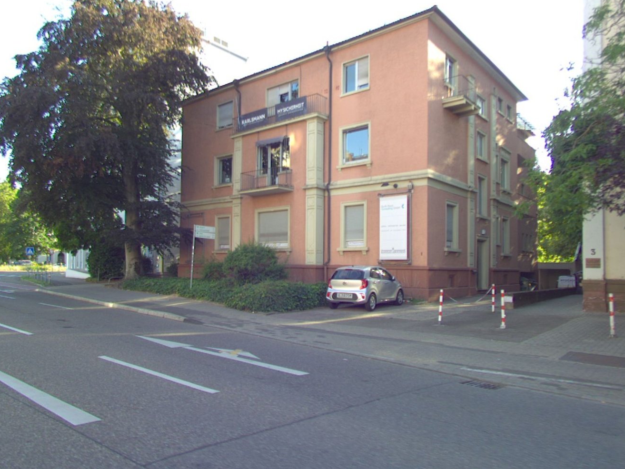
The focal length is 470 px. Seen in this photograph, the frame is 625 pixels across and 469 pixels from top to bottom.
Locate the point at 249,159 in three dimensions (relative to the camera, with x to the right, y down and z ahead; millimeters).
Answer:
(-3313, -3812, 24786)

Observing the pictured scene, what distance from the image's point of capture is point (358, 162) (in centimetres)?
2168

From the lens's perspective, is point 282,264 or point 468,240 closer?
point 282,264

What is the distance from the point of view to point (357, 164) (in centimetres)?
2133

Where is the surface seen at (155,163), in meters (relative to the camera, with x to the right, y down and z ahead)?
(-7.51, -3.31, 22.32)

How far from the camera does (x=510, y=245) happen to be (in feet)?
91.1

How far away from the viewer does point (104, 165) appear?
2627cm

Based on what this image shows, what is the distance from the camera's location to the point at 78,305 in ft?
59.6

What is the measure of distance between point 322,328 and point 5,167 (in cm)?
1657

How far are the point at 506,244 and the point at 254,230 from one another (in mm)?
14242

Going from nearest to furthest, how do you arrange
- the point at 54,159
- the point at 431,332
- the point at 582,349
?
the point at 582,349, the point at 431,332, the point at 54,159

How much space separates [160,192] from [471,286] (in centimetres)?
1840

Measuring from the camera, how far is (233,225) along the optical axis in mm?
25172

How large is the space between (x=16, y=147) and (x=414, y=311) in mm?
17647

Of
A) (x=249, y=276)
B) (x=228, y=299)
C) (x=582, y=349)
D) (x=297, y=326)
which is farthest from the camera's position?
(x=249, y=276)

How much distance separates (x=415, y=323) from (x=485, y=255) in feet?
42.6

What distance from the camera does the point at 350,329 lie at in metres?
12.2

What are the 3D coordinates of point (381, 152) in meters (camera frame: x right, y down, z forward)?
(2.92, -3.43, 20.83)

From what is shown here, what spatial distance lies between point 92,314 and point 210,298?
4.29 meters

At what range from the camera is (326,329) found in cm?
1211

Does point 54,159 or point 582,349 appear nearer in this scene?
point 582,349

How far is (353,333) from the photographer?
11505 millimetres

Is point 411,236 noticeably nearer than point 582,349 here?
No
